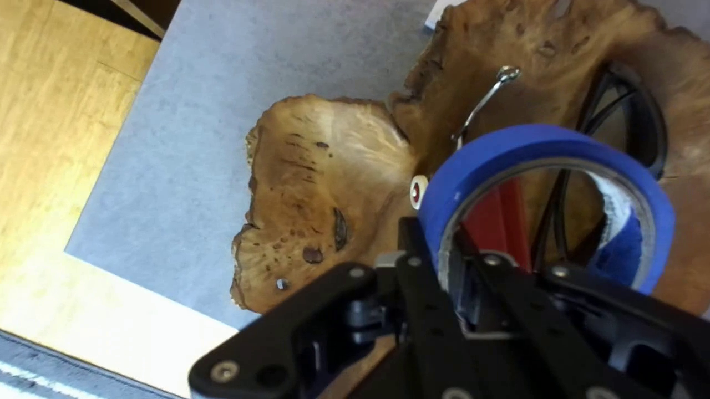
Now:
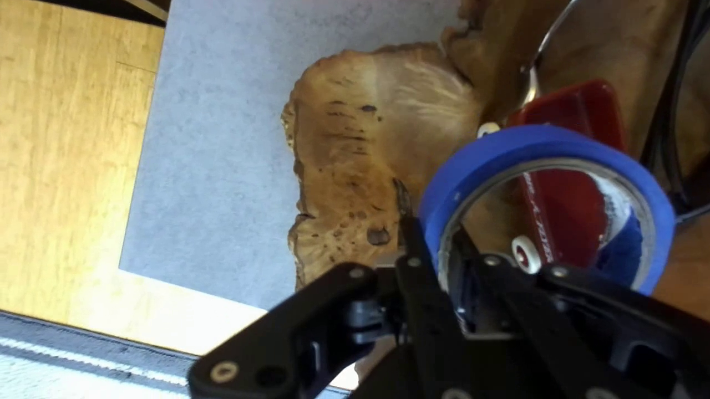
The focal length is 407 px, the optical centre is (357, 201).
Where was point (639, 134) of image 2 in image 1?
[540, 206]
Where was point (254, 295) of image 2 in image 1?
[190, 296]
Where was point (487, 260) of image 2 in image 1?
on the gripper
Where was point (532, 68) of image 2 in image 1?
[460, 138]
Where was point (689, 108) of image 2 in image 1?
[580, 192]
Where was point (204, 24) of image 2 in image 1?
[195, 49]
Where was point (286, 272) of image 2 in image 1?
[224, 279]
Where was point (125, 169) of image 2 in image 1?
[81, 166]
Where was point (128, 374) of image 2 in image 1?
[32, 384]
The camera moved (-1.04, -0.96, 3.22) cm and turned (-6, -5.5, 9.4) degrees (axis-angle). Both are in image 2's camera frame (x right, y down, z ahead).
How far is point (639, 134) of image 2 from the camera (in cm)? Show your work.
Match in image 1: (540, 206)
Lens distortion: small
Corrected for the turn = (540, 206) rotated by (6, 5.5, -9.4) degrees = (586, 127)
Parallax in x = 586 - 639 = -53 px
Pixels from centre = 586 - 357 = 229 px
Depth = (focal length · move right - pixels from centre · move ahead) / parallax = (407 · (-1.04) - 229 · 3.22) / (-53) = (-423.28 - 737.38) / (-53) = -1160.66 / (-53) = 21.9 cm
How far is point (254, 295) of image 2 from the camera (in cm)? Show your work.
Match in image 1: (190, 296)
Lens distortion: small
Corrected for the turn = (190, 296) rotated by (6, 5.5, -9.4) degrees = (250, 271)
Parallax in y = 271 - 295 = -24 px
Pixels from centre = 271 - 201 = 70 px
Depth = (focal length · move down - pixels from centre · move ahead) / parallax = (407 · (-0.96) - 70 · 3.22) / (-24) = (-390.72 - 225.4) / (-24) = -616.12 / (-24) = 25.7 cm
